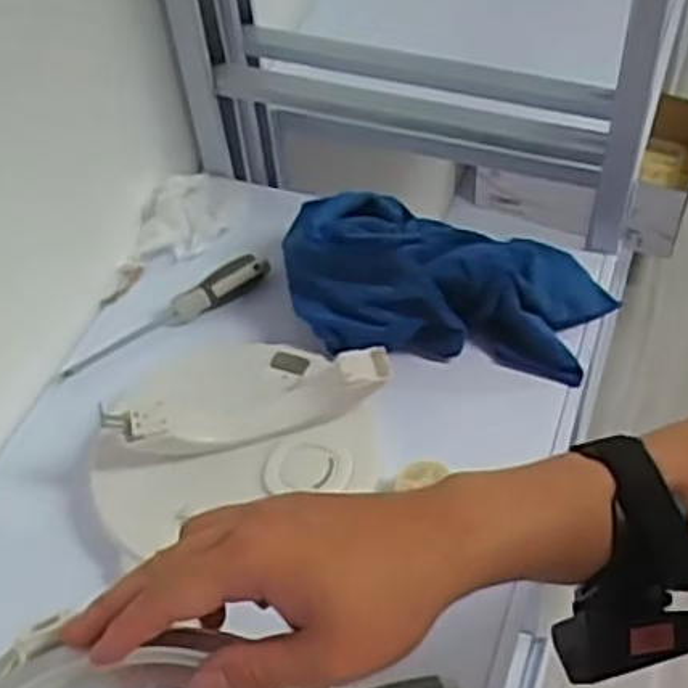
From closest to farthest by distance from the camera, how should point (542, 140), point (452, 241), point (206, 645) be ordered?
1. point (206, 645)
2. point (452, 241)
3. point (542, 140)

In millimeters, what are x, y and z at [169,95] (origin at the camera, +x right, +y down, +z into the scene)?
(-155, -224, 899)

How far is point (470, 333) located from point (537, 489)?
35.9 cm

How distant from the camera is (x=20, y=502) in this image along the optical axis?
711 millimetres

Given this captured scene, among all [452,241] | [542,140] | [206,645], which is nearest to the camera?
[206,645]

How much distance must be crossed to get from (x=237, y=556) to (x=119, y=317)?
0.48 meters

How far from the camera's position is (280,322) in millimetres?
803

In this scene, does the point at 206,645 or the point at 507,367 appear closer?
the point at 206,645

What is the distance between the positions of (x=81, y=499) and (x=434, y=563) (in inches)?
15.57

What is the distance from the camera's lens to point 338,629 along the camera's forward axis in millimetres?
371

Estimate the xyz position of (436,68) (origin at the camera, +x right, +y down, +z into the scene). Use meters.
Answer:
(0.087, -0.250, 0.876)

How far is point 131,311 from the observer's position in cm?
82.9

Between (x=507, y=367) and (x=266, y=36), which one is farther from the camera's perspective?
(x=266, y=36)

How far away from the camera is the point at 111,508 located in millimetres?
669

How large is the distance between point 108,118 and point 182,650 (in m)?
0.57

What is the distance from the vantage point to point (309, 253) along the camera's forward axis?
752 mm

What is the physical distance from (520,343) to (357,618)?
42.7 cm

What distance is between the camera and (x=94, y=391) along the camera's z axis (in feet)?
2.51

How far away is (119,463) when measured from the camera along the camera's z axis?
2.227 feet

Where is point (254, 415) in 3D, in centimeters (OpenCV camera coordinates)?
(-6.3, 5.4, 70.1)

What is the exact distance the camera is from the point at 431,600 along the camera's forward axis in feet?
1.24

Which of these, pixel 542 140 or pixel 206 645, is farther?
pixel 542 140

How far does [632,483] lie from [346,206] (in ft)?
1.50
